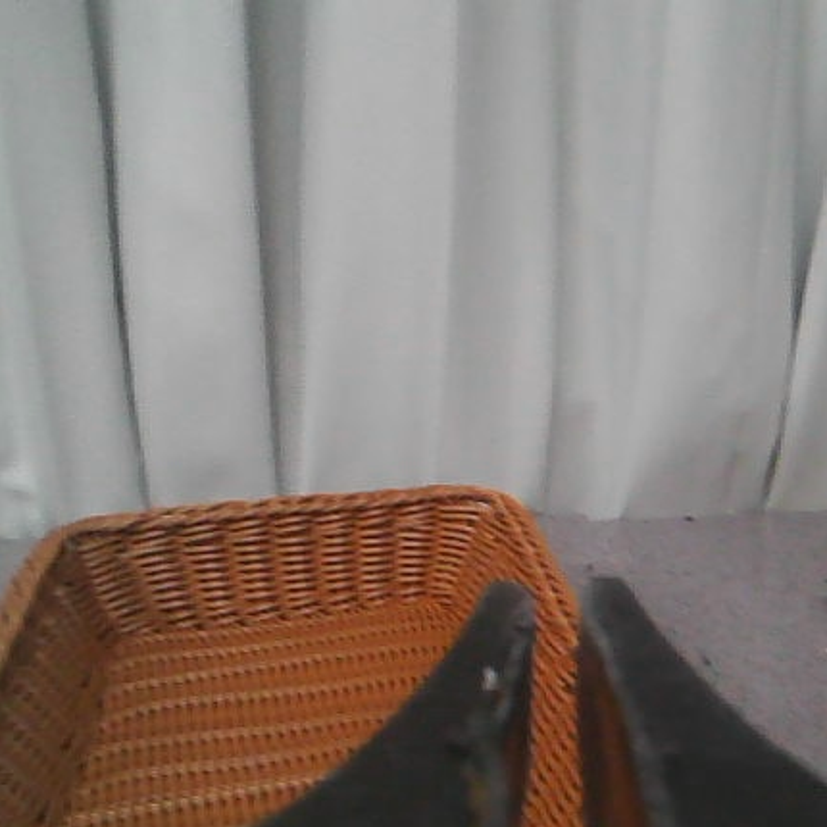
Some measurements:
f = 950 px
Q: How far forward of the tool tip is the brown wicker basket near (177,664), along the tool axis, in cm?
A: 29.7
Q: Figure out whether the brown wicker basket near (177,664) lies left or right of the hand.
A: left
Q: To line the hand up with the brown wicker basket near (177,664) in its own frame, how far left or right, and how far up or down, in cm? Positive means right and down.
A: (-17.7, 19.9)
